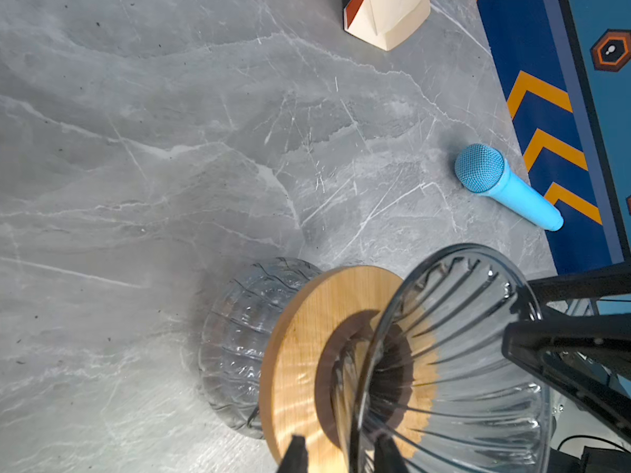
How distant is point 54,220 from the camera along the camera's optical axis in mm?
197

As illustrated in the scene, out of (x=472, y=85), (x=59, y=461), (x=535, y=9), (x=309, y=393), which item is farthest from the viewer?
(x=535, y=9)

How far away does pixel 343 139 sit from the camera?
0.308 m

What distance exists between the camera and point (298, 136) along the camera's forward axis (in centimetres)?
28.3

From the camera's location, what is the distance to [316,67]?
11.77 inches

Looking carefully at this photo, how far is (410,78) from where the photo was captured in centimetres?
36.3

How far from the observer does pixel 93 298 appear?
202 millimetres

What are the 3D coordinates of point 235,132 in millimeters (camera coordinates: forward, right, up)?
(255, -54, 67)

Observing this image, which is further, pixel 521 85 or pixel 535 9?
pixel 521 85

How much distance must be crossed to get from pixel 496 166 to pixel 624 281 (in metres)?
0.242

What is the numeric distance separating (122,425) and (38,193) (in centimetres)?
12.4

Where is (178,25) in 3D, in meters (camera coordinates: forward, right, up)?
(0.242, -0.087, 0.126)

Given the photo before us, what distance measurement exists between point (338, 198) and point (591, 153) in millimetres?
421

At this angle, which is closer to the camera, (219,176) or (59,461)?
(59,461)

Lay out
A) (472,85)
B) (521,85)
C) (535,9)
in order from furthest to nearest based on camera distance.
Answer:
1. (521,85)
2. (535,9)
3. (472,85)

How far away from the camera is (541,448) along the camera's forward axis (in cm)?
14.1

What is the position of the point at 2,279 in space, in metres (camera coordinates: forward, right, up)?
(0.184, -0.150, -0.020)

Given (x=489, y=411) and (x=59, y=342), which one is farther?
(x=59, y=342)

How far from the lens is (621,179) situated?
0.464 meters

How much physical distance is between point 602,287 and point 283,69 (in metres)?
0.246

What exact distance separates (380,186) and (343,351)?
0.659 feet

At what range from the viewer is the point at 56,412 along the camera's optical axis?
18.9cm

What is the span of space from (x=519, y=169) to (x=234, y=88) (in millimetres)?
405
